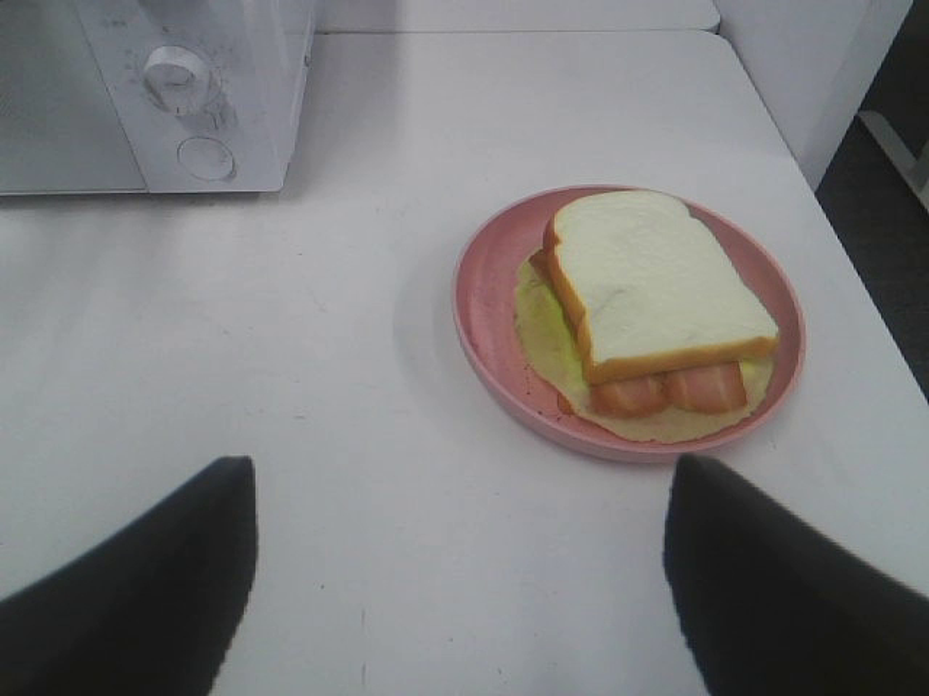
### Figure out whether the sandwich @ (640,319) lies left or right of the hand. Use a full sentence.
For alignment with the sandwich @ (640,319), the direction of travel is right.

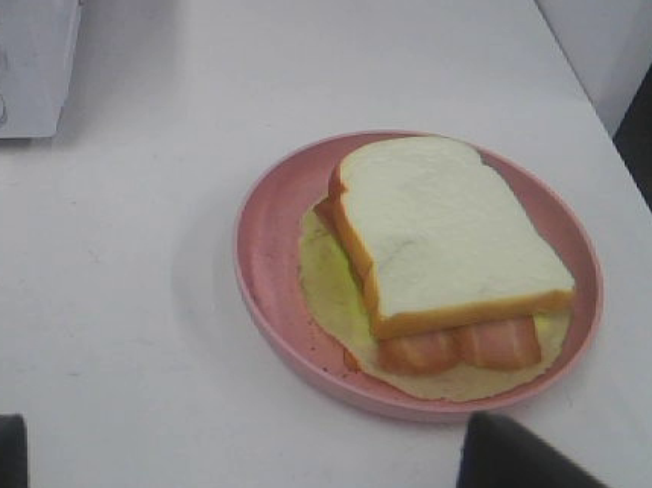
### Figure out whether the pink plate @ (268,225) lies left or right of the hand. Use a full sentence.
For alignment with the pink plate @ (268,225), the direction of travel is right.

